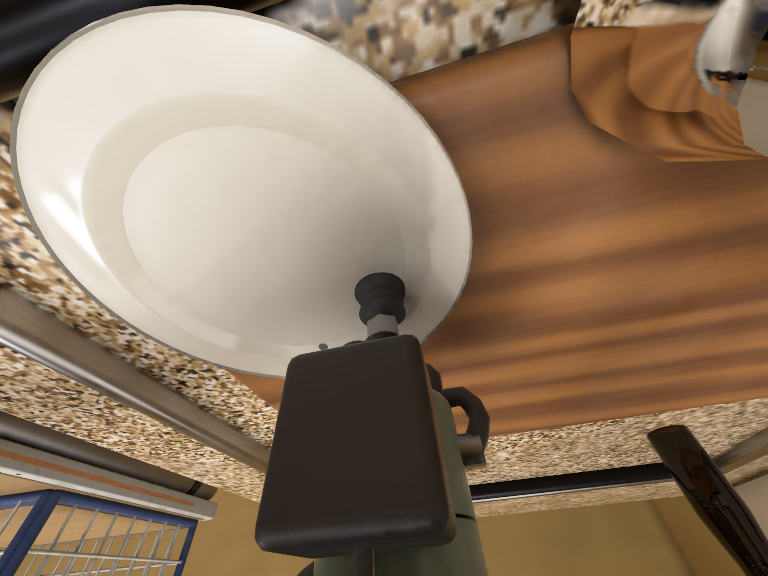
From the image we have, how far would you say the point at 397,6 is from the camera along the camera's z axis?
0.105m

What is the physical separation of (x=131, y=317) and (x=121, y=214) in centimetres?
5.5

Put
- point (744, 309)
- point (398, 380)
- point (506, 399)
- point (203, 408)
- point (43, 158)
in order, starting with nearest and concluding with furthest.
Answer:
point (398, 380) < point (43, 158) < point (744, 309) < point (506, 399) < point (203, 408)

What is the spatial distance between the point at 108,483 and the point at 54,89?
1.818ft

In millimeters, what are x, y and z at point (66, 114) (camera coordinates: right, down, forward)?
(-86, -47, 80)

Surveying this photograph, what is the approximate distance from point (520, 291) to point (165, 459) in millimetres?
510

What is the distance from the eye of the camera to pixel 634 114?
0.083 meters

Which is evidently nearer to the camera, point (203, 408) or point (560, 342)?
point (560, 342)

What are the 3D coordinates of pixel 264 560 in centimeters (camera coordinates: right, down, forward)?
(-60.9, 139.0, 150.9)

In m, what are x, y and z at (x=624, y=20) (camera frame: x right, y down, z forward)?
(0.060, -0.067, 0.074)

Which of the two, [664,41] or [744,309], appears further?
[744,309]

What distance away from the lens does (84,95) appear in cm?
7.7

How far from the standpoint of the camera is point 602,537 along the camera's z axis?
1.278 meters

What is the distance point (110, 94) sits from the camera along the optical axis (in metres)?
0.077

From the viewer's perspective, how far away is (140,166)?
0.309ft

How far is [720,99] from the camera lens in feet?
0.215

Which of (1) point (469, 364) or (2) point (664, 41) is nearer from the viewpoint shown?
(2) point (664, 41)

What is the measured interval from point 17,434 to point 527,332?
55.6 cm

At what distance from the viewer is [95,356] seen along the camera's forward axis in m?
0.221

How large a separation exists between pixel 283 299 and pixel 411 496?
109 mm

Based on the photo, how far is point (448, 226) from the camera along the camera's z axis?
10.7 centimetres

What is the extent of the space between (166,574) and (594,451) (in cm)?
223.1

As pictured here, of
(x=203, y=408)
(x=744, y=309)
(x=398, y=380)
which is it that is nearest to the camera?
(x=398, y=380)
